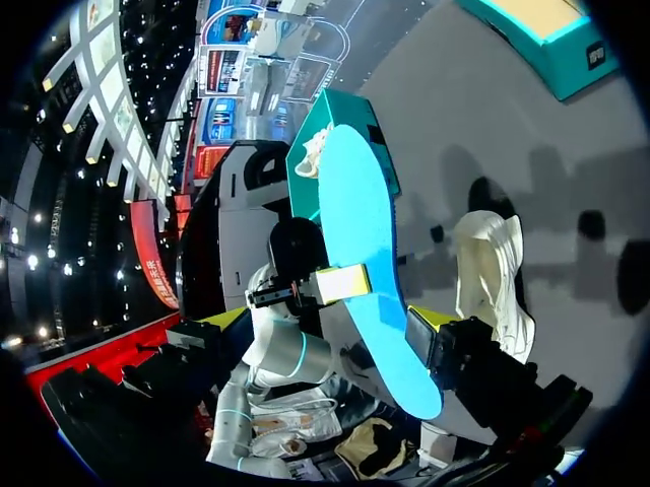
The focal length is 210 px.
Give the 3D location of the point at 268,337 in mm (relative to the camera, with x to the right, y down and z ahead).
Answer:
(-95, 163, 301)

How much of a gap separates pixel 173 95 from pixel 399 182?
26.908 feet

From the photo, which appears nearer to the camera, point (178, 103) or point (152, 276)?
point (152, 276)

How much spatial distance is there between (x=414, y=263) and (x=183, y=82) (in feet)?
27.88

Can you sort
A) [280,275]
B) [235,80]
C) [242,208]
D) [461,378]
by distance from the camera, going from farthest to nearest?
[235,80] > [242,208] > [280,275] > [461,378]

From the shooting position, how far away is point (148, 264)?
14.676 ft

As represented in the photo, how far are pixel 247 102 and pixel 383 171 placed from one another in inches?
273.96

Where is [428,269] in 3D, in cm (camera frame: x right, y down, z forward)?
(20.4, 7.3, 40.9)

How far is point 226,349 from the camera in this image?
0.07 metres

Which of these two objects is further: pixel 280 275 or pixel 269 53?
pixel 269 53

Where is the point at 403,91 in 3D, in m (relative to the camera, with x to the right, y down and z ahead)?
(0.173, -0.331, 0.401)

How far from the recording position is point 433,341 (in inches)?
3.11

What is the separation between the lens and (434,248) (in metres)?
0.39

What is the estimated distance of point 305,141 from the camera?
678 mm

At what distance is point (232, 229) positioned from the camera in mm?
2435

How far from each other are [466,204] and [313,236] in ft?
0.88

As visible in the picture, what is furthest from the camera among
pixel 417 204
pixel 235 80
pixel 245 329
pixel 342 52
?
pixel 235 80

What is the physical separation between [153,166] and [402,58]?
7.51m

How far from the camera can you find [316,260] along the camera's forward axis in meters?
0.25

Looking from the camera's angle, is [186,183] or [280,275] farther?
[186,183]

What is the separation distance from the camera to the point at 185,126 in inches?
211.54

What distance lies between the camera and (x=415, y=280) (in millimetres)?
440

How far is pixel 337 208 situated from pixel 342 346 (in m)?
0.77
